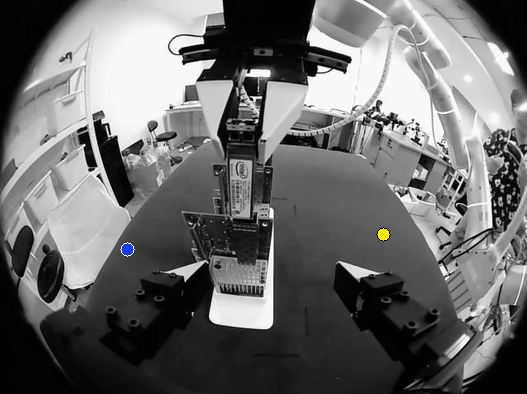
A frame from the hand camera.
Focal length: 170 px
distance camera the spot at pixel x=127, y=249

Approx. 225 millimetres

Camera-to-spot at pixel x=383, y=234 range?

Approx. 312 millimetres

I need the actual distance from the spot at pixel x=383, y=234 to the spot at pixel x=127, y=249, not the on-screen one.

Approx. 514 millimetres

